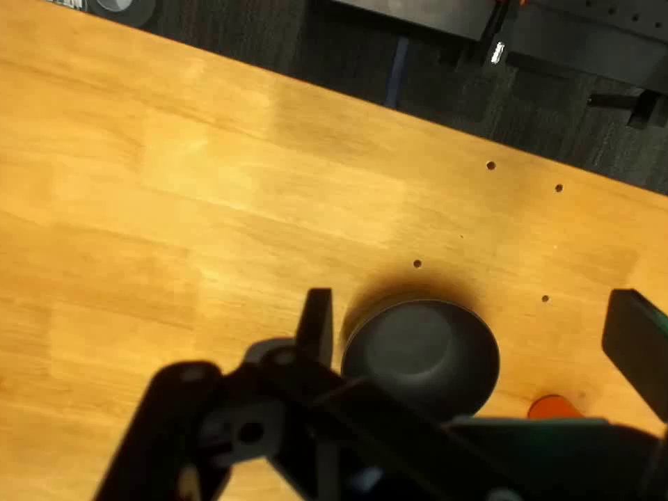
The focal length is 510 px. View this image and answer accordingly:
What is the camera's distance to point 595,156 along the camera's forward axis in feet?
4.459

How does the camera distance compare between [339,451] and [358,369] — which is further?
[358,369]

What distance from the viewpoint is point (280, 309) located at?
1.938 feet

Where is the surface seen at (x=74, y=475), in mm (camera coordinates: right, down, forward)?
(-324, 284, 672)

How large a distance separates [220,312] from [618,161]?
48.95 inches

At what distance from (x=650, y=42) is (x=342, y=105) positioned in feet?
1.075

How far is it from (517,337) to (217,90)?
1.414 ft

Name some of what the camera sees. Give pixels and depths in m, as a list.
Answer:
- bowl (416, 344): 0.597 m
- cup (552, 407): 0.610 m

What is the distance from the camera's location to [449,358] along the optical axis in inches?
23.67

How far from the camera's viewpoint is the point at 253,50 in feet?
4.206

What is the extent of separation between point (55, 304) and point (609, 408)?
26.51 inches

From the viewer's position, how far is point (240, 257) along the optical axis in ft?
1.872

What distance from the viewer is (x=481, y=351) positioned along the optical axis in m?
0.570

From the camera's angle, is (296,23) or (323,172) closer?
(323,172)

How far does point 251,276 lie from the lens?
0.578 metres

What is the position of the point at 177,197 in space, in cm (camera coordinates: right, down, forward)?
(-16.3, -5.6, 55.1)

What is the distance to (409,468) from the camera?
0.246 ft

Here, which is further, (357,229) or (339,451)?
(357,229)
